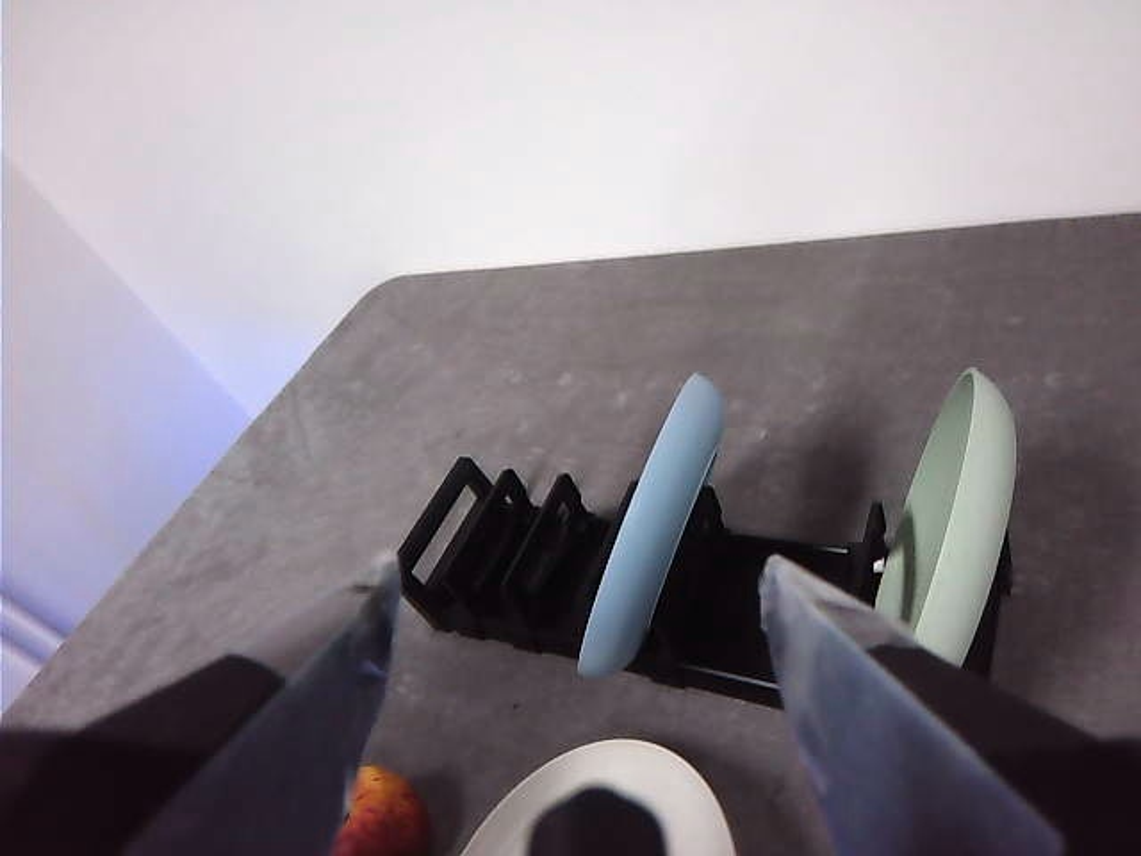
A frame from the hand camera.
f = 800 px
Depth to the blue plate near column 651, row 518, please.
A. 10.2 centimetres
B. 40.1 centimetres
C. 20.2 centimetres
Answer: B
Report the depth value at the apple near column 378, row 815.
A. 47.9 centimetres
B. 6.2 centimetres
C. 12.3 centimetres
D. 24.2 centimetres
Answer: A
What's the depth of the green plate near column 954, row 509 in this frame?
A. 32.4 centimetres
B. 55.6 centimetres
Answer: A
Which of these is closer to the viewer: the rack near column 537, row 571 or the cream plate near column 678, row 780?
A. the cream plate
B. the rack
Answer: A
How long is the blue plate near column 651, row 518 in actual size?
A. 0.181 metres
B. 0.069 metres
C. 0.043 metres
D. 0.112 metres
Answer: A
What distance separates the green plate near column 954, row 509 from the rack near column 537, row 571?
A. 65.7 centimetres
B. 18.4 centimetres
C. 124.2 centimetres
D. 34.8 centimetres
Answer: D
